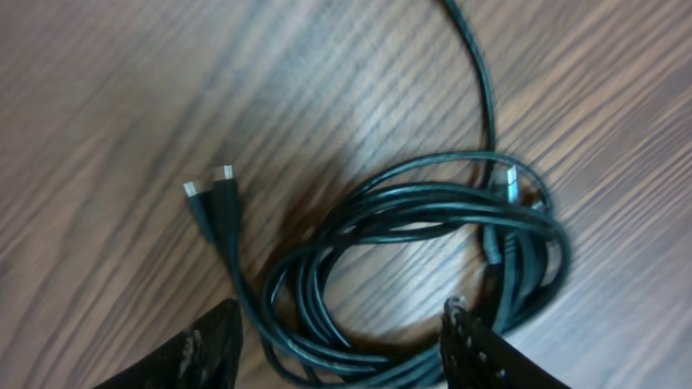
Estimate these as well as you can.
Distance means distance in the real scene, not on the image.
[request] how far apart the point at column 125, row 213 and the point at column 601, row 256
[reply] 251 millimetres
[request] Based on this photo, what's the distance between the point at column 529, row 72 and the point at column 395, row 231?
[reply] 103 millimetres
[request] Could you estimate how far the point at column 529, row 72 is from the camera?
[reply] 175 millimetres
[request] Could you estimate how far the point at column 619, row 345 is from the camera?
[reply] 207 millimetres
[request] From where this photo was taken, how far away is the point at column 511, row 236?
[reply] 174 millimetres
